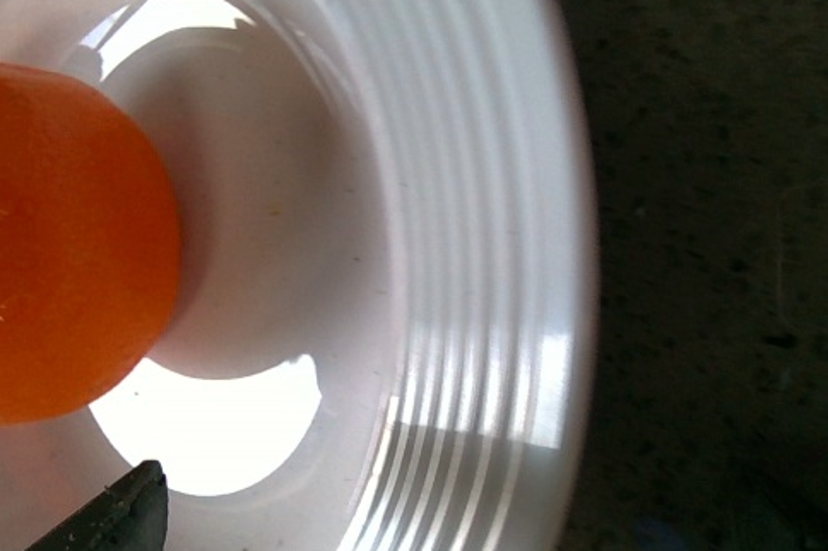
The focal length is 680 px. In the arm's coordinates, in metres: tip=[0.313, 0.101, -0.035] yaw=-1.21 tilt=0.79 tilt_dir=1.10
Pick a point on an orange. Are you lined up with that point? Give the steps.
Orange: at (14, 230)
Spot straight below the gripper: (447, 484)
Gap right in the picture: about -0.067 m
Gap up in the picture: about 0.038 m
Picture right, in the arm's axes = (cos(yaw), sin(yaw)) = (cos(-1.21), sin(-1.21)) = (0.353, -0.936)
Picture up, in the arm's axes = (-sin(yaw), cos(yaw)) = (0.936, 0.353)
Move = gap right * picture right + gap up * picture up = -0.067 * (0.353, -0.936) + 0.038 * (0.936, 0.353) = (0.012, 0.076) m
Target = tip + move = (0.313, 0.101) + (0.012, 0.076) = (0.325, 0.177) m
Length of the move = sqrt(0.012^2 + 0.076^2) = 0.077 m
Lined up (within 0.02 m)? 0.077 >= 0.02, so no
